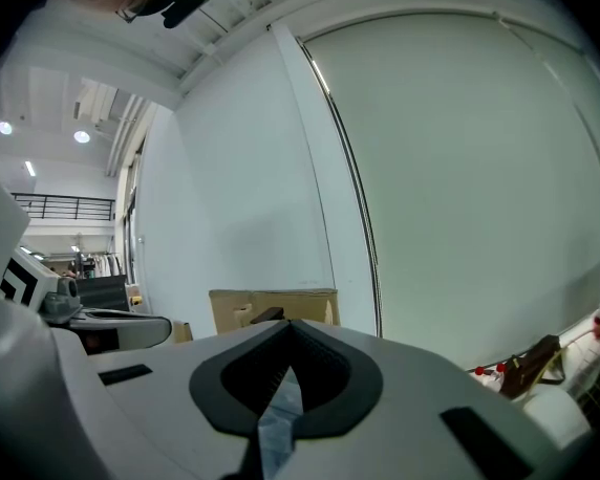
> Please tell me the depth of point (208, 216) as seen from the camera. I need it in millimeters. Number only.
717
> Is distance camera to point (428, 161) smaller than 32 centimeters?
no
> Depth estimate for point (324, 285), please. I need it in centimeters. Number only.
46.0
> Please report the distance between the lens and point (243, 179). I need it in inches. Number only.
24.3
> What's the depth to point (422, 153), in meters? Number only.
0.469
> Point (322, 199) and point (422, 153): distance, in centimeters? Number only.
44.8
